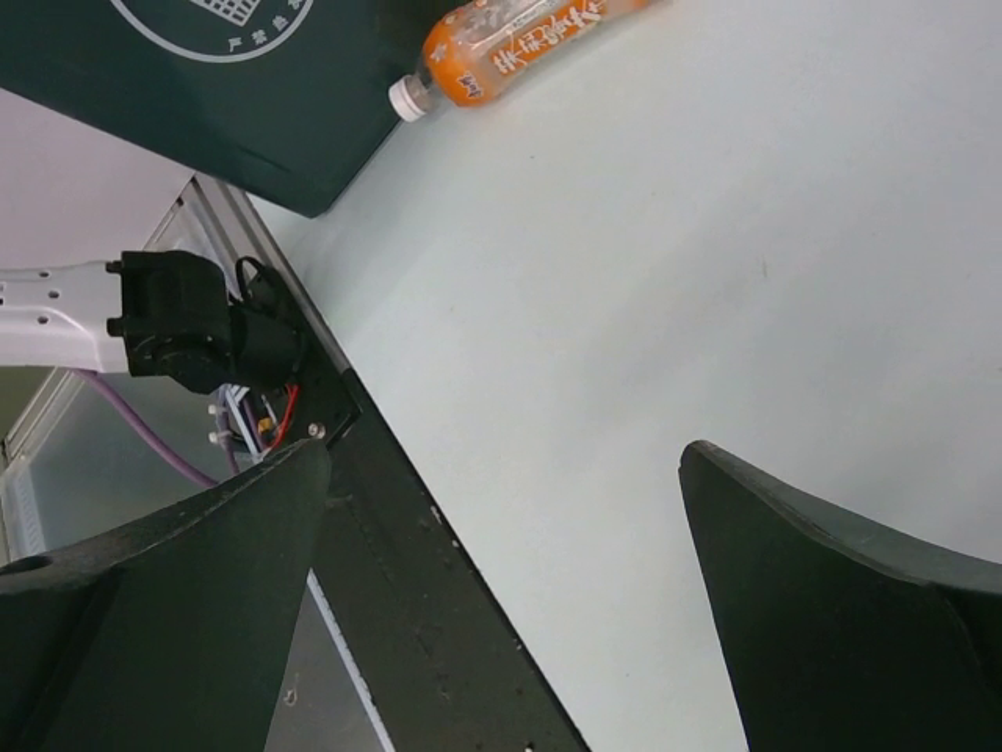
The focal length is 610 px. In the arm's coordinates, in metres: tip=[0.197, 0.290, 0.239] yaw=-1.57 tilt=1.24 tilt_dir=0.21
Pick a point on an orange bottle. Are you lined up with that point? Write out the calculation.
Orange bottle: pixel (525, 47)
Where the gripper would land if it went straight down: (721, 512)
Offset right in the picture ≈ -0.086 m
Offset up in the picture ≈ 0.310 m
Picture right, in the arm's axes = (cos(yaw), sin(yaw)) = (cos(-1.57), sin(-1.57)) = (0.001, -1.000)
Picture up, in the arm's axes = (-sin(yaw), cos(yaw)) = (1.000, 0.001)
Move = offset right · picture right + offset up · picture up = -0.086 · (0.001, -1.000) + 0.310 · (1.000, 0.001) = (0.310, 0.086) m
Goal = tip + move = (0.197, 0.290) + (0.310, 0.086) = (0.507, 0.376) m
Length of the move = √(0.310² + 0.086²) = 0.322 m
Lined up (within 0.02 m)? 0.322 ≥ 0.02, so no
